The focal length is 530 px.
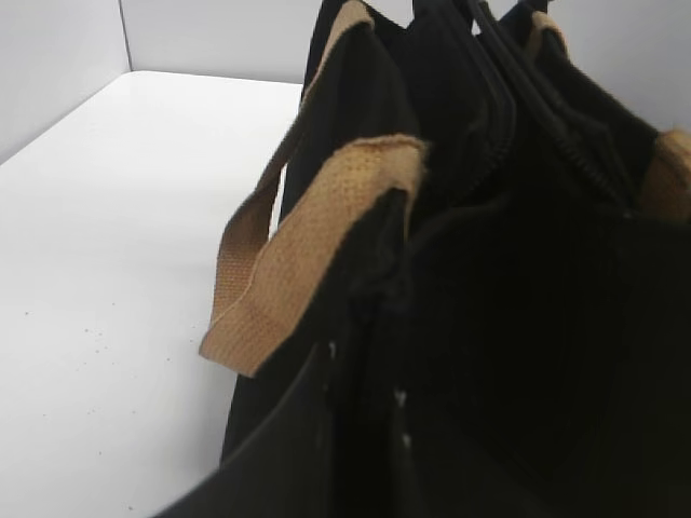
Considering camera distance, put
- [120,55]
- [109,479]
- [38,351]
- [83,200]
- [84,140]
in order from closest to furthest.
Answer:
[109,479] < [38,351] < [83,200] < [84,140] < [120,55]

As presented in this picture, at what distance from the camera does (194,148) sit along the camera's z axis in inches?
16.66

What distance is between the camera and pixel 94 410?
0.222 meters

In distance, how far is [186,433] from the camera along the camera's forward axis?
0.219 m

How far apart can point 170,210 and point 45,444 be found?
0.562 ft

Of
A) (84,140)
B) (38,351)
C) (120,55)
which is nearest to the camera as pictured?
(38,351)

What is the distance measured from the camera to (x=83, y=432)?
0.702 feet

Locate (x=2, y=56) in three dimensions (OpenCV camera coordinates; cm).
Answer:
(-26.6, -14.4, 40.9)

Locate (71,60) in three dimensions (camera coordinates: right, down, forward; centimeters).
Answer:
(-25.5, -16.9, 49.2)

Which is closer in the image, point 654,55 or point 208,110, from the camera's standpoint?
point 208,110

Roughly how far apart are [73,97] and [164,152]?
0.501 feet

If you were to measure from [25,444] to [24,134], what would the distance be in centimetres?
31.0

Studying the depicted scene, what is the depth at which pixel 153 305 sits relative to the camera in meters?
0.275

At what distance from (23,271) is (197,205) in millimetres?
109

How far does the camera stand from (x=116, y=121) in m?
0.445

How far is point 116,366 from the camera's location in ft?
0.793

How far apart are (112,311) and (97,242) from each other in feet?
0.206

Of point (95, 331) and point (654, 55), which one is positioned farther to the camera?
point (654, 55)

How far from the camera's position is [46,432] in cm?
21.2

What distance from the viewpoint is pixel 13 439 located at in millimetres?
208

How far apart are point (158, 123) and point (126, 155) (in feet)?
0.203

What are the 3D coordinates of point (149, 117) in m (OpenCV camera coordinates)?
(-0.172, -0.109, 0.459)

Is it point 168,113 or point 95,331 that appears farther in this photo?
point 168,113
